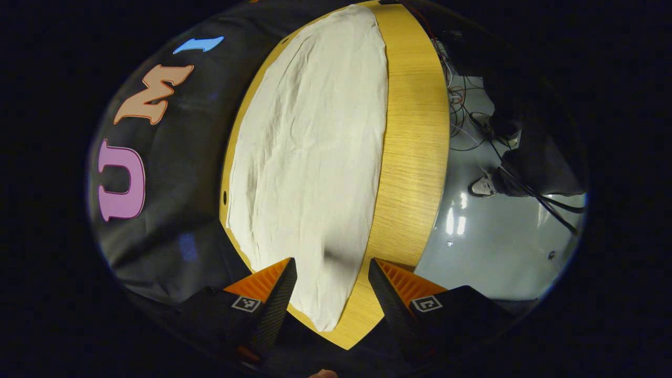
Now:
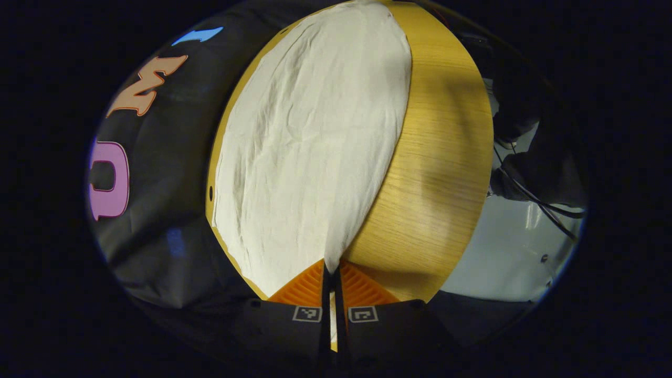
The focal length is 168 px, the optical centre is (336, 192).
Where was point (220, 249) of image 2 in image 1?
[232, 249]
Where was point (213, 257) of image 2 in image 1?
[226, 258]
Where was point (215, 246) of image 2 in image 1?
[228, 247]
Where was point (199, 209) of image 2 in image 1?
[213, 212]
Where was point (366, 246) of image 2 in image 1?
moved
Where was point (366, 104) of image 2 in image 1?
[349, 115]
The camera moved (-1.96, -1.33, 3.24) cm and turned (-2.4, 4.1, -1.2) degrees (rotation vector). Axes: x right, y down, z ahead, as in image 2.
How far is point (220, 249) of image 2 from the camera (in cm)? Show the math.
Same point in image 1: (232, 249)
Lens distortion: too large to triangulate
Depth ≈ 51.3 cm
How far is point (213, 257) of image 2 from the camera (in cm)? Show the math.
Same point in image 1: (226, 258)
Lens distortion: too large to triangulate
Depth ≈ 48.2 cm
